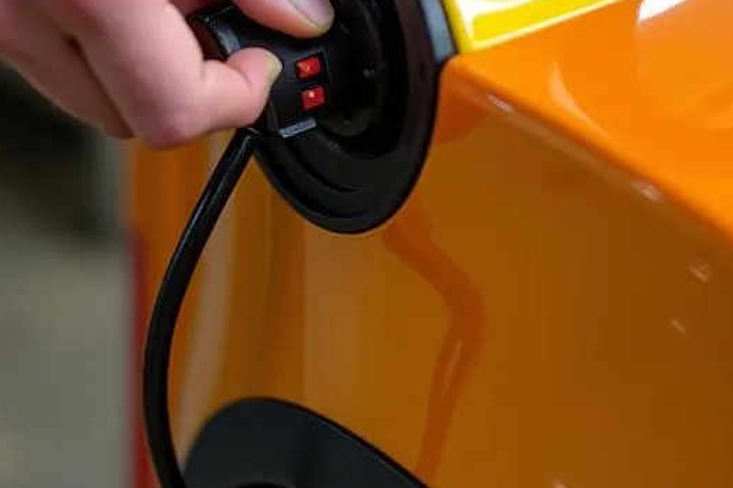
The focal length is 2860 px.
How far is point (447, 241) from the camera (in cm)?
78.6
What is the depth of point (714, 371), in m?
0.730
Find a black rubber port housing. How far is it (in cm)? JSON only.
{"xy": [379, 43], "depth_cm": 80.4}
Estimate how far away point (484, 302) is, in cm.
78.0
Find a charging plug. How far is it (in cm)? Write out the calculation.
Position in the image: (301, 64)
Opposite edges: (191, 15), (359, 103)
Size in pixels = √((359 - 191)² + (103 - 15)²) = 190 px
Physical size ≈ 5.4 cm
Distance = focal length × physical size / size in pixels = 2860 × 5.4 / 190 = 81.3 cm
